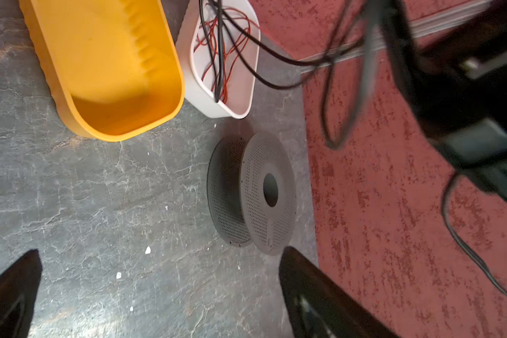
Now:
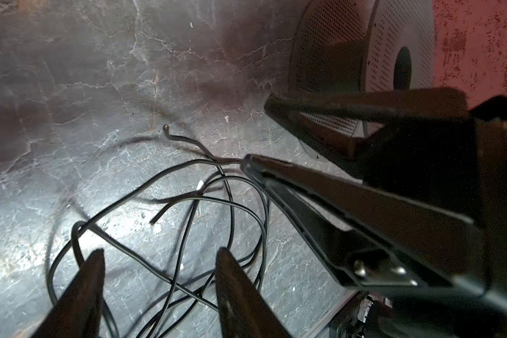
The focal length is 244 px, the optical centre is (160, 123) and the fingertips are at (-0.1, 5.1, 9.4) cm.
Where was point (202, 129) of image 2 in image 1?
[151, 213]
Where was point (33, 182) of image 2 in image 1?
[57, 231]
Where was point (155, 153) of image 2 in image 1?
[122, 224]
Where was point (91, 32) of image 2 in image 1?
[98, 156]
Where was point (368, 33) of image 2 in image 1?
[240, 166]
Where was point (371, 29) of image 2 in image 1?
[241, 164]
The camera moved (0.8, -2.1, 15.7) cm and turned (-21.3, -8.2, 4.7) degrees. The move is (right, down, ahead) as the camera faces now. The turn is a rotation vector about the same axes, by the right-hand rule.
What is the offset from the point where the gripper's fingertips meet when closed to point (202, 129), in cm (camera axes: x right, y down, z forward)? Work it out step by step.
Same point in image 1: (151, 213)
Lens distortion: small
With the camera's turn undone = (151, 213) rotated by (21.3, 8.2, -4.7) degrees = (189, 118)
Disparity in x = 189 - 202 = -13 px
Pixels from centre = 189 - 160 = 29 px
Depth = (focal length * move right - pixels from centre * move ahead) / disparity = (244 * 0.8 - 29 * 15.7) / (-13) = (195.2 - 455.3) / (-13) = -260.1 / (-13) = 20.0 cm
Right of the camera = (x - centre x) * depth / focal length = (202 - 160) * 20.0 / 244 = 3.4 cm
Down from the camera = (y - centre y) * depth / focal length = (129 - 123) * 20.0 / 244 = 0.5 cm
Offset = (right, down, depth) - fingertips = (3.4, 0.5, 20.0) - (-0.1, 5.1, 9.4) = (3.5, -4.6, 10.6) cm
Would the fingertips close on that exact spot? no
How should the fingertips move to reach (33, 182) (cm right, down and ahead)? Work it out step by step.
Same point in image 1: (57, 231)
Lens distortion: small
With the camera's turn undone = (57, 231) rotated by (21.3, 8.2, -4.7) degrees = (108, 137)
Disparity in x = 108 - 33 = 75 px
Pixels from centre = 108 - 160 = -52 px
Depth = (focal length * move right - pixels from centre * move ahead) / disparity = (244 * 0.8 - (-52) * 15.7) / 75 = (195.2 - (-816.4)) / 75 = 1011.6 / 75 = 13.5 cm
Right of the camera: about -7.0 cm
Down from the camera: about 3.1 cm
Offset = (right, down, depth) - fingertips = (-7.0, 3.1, 13.5) - (-0.1, 5.1, 9.4) = (-6.9, -2.0, 4.1) cm
Would the fingertips close on that exact spot? no
